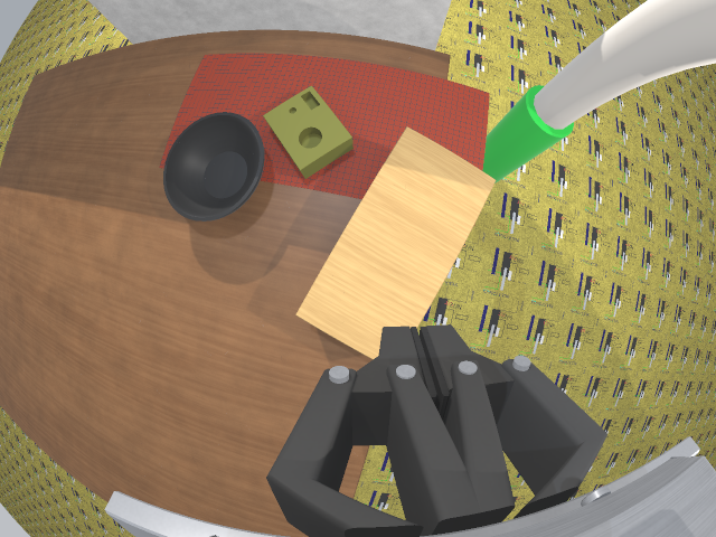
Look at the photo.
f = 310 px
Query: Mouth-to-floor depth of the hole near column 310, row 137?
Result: 2 centimeters
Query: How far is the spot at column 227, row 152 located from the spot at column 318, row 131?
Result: 13 centimeters
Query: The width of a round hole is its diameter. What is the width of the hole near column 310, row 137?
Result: 3 centimeters
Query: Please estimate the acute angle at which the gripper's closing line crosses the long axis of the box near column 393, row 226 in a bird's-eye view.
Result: 59°
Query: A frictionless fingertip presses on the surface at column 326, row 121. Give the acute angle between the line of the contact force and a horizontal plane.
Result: 90°
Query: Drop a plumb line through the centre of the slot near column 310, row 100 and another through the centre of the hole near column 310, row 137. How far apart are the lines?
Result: 5 centimeters
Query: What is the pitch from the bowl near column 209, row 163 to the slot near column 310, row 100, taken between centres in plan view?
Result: 14 centimeters
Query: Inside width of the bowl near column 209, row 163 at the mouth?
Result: 13 centimeters
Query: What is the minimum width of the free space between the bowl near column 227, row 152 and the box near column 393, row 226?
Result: 12 centimeters
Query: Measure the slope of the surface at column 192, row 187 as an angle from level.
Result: 43°
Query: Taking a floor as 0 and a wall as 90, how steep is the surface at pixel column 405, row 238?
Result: 0°
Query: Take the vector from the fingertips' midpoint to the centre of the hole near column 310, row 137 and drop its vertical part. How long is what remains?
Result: 20 centimeters
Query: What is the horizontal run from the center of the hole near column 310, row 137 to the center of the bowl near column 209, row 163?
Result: 12 centimeters
